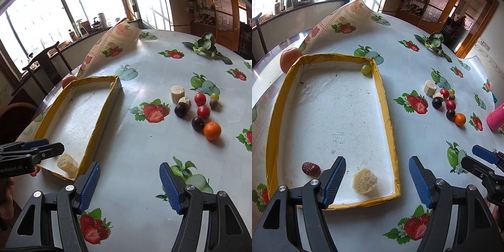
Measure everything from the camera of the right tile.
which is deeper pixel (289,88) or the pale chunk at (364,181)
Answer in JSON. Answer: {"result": "pixel (289,88)"}
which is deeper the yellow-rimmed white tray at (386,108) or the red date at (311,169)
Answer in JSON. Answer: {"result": "yellow-rimmed white tray"}
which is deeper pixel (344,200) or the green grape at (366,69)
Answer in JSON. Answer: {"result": "green grape at (366,69)"}
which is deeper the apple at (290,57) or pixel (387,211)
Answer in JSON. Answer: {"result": "apple at (290,57)"}
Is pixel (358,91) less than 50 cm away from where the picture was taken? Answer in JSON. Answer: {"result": true}
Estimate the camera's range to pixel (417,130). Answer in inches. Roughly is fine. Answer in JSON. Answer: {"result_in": 9}
